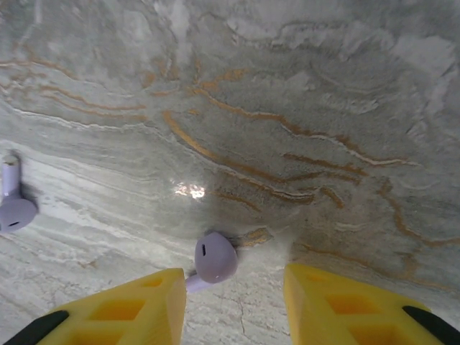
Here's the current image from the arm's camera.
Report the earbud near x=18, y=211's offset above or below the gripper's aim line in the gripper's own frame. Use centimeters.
0.6 cm up
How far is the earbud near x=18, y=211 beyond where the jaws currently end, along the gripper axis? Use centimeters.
3.1 cm
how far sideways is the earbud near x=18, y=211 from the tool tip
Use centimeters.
9.2 cm to the left
